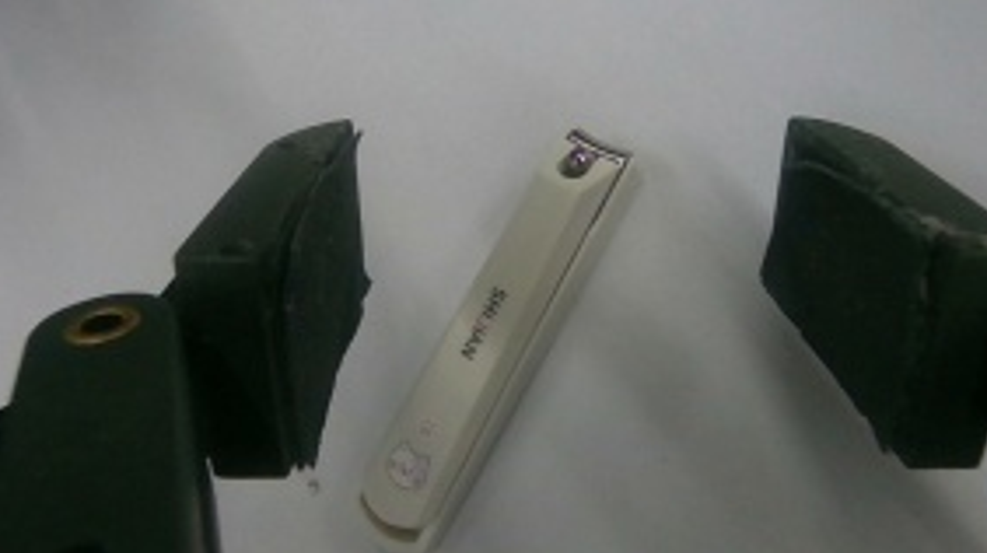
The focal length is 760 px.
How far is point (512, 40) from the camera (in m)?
0.142
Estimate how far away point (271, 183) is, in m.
0.084
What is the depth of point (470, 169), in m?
0.136
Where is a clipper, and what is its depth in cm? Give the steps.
Location: (428, 460)
Endpoints: (383, 543), (604, 145)
Size in pixels = sqrt((604 - 383)^2 + (543 - 145)^2) = 455 px
Physical size: about 7.0 cm
Distance from the camera = focal length * physical size / size in pixels = 760 * 7.0 / 455 = 11.7 cm
